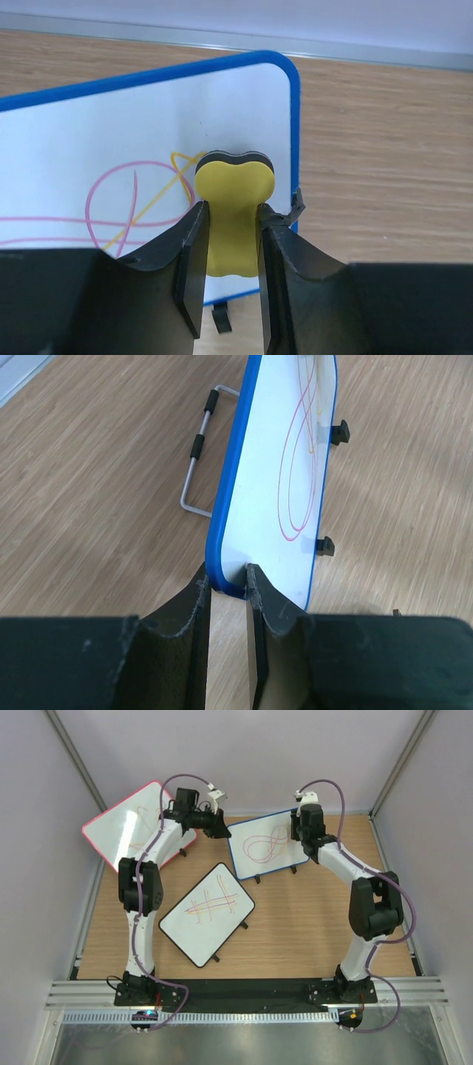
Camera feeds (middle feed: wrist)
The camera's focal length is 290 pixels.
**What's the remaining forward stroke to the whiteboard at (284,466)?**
Approximately 75 mm.

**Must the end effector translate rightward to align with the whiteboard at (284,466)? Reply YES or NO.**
YES.

